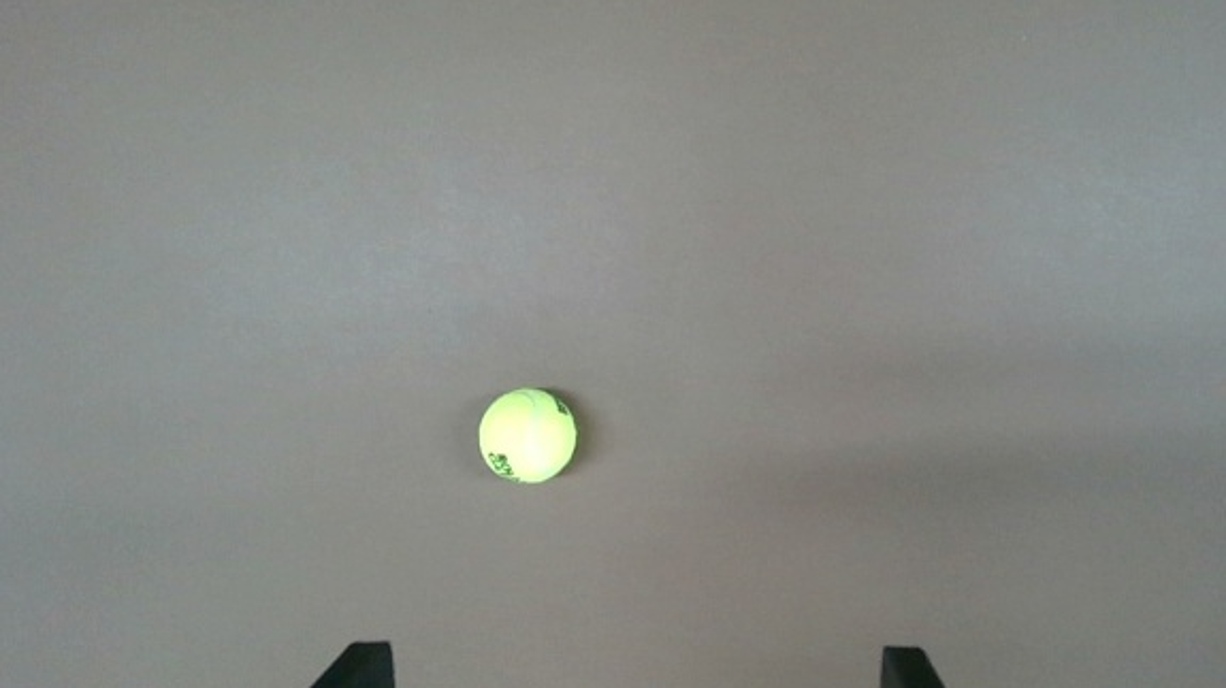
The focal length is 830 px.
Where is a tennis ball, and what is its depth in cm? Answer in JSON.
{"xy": [527, 435], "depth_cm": 57.9}
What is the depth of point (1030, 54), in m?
0.602
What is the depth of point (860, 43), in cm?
60.2
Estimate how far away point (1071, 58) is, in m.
0.603
